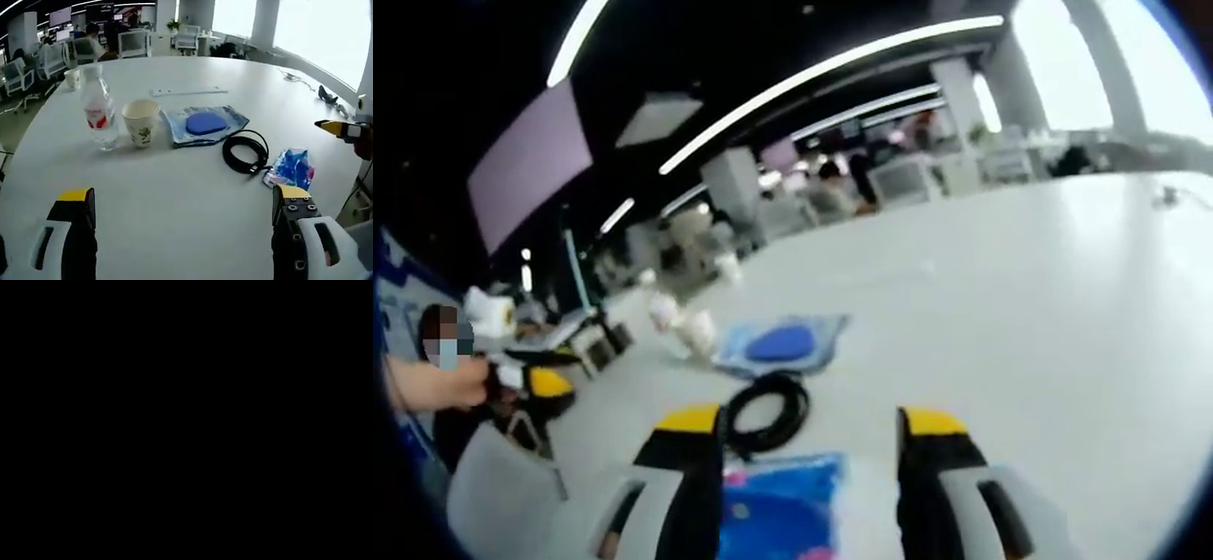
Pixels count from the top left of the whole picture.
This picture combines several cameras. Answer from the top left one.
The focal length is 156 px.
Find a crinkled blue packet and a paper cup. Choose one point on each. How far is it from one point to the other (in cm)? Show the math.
Crinkled blue packet: pixel (290, 168), depth ≈ 25.7 cm
Paper cup: pixel (141, 121), depth ≈ 27.5 cm
Offset in the image plane ≈ 31.9 cm
Depth offset = 27.5 − 25.7 = 1.8 cm
Distance = √(offset in the image plane² + depth offset²) = √(31.9² + 1.8²) = 32.0 cm
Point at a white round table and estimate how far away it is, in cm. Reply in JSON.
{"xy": [171, 228], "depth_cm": 19.0}
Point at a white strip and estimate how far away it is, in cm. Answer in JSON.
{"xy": [190, 91], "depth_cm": 56.1}
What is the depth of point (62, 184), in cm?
21.9
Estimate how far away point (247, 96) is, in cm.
56.8
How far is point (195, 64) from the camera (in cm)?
88.5
